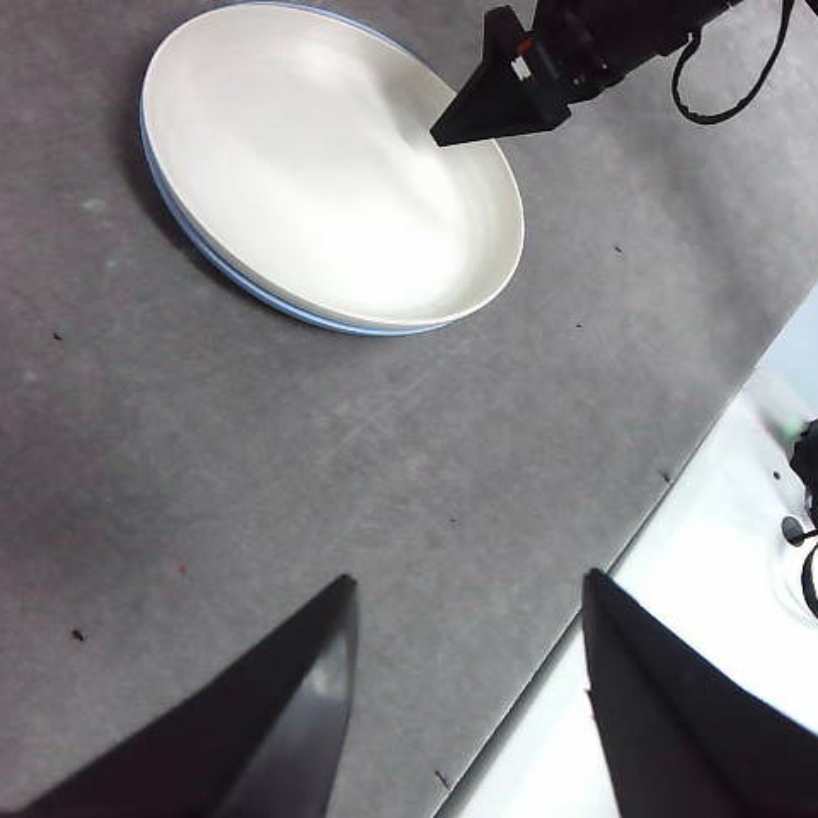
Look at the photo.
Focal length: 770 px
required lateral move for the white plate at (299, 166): left
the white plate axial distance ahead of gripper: 32.6 cm
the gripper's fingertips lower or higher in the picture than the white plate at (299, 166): lower
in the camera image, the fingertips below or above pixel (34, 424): below
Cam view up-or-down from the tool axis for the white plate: up
